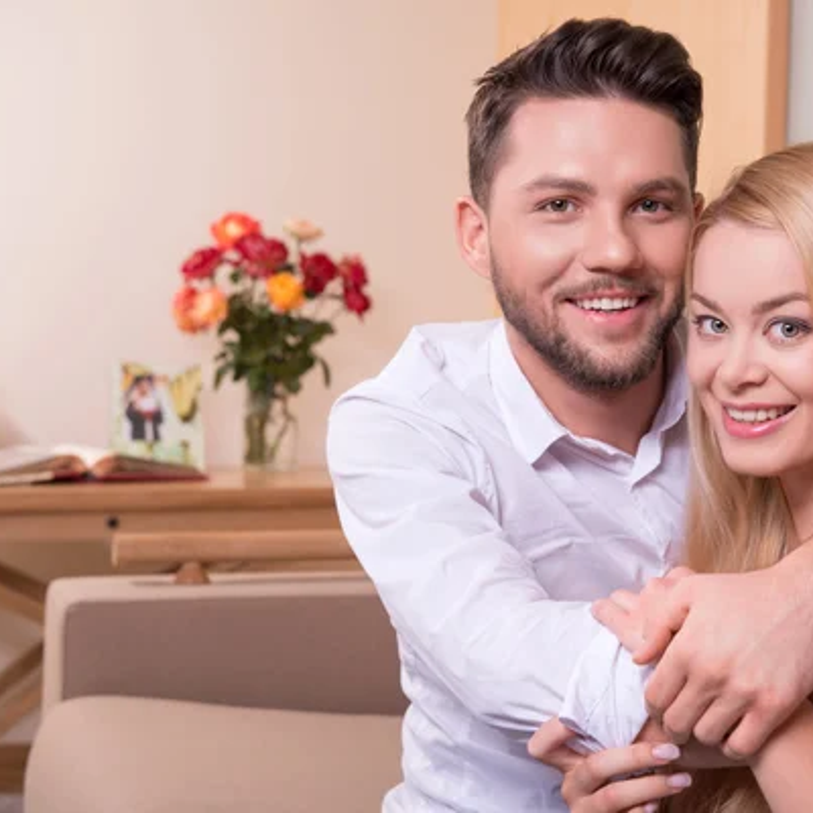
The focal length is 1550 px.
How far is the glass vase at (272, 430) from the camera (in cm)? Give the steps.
Edge pixels: (265, 396), (265, 467)
Actual size: about 16.7 cm
Size in pixels = 467 - 396 = 71 px
Depth = focal length * actual size / size in pixels = 1550 * 16.7 / 71 = 364.6 cm
